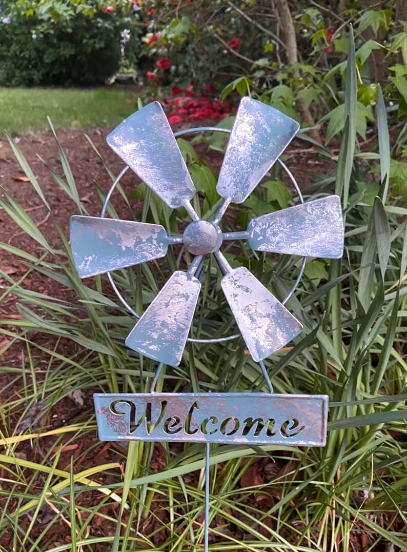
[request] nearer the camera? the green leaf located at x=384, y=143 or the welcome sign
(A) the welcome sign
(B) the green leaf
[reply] A
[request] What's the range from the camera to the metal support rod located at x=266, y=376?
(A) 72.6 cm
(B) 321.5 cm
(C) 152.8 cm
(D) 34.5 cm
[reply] A
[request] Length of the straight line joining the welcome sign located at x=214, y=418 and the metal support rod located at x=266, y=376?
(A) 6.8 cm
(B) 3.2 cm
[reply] A
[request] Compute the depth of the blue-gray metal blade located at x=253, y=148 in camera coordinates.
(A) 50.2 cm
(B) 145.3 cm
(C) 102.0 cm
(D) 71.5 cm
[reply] D
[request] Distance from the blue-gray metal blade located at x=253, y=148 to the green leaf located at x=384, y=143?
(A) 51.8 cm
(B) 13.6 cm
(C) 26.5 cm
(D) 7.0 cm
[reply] C
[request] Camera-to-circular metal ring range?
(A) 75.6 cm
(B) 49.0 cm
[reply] A
